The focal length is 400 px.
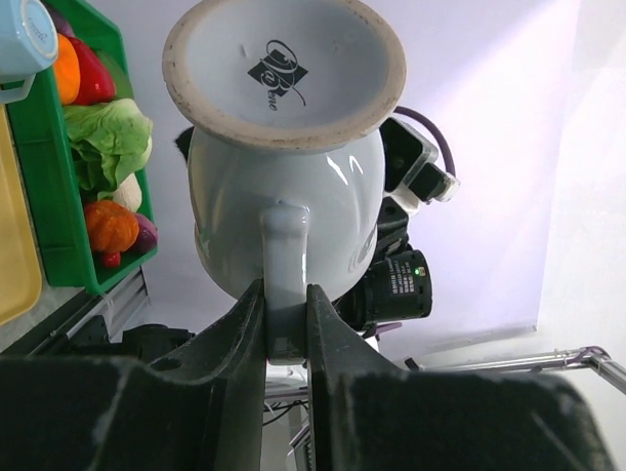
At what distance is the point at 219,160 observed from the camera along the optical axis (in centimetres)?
12.7

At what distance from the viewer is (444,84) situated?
0.727 meters

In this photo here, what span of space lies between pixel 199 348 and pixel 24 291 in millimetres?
454

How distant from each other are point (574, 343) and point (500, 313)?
0.217m

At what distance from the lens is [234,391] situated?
70 mm

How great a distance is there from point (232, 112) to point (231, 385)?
0.235ft

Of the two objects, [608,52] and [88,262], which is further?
[608,52]

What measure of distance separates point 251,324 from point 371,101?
0.222 ft

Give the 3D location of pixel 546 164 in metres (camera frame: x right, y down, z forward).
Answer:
(0.461, -0.139, 0.794)

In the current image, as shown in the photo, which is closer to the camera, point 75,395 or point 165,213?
point 75,395

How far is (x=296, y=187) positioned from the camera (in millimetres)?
124

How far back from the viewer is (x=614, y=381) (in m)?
0.788

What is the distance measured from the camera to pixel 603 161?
2.641ft

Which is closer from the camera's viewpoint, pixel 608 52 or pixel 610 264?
pixel 608 52

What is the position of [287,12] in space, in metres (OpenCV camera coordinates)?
(-0.008, -0.067, 0.120)

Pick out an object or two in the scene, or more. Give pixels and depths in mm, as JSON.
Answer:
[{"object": "mug", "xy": [285, 166], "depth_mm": 121}]

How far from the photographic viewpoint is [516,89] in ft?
2.437

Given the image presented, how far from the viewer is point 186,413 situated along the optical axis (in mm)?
49
